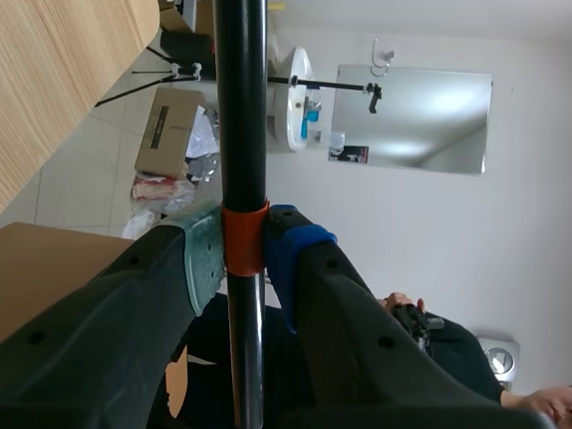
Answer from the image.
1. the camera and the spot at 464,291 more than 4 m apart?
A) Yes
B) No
B
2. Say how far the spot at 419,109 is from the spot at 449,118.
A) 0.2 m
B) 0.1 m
A
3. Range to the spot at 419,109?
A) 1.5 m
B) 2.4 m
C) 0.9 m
B
